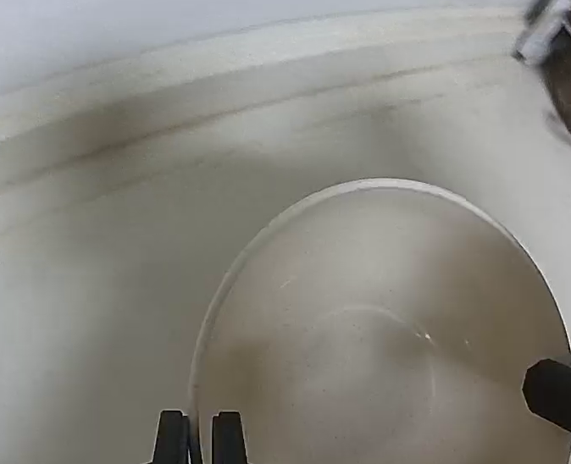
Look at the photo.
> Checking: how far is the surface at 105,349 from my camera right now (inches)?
Estimated at 9.9 inches.
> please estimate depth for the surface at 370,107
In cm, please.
Approximately 39.0 centimetres.
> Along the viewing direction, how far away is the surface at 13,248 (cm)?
That's 26.2 centimetres.
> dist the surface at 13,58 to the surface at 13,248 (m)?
Somewhere around 0.106 metres.
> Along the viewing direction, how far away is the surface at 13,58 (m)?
Depth: 0.223 metres.
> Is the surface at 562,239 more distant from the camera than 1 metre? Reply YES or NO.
NO
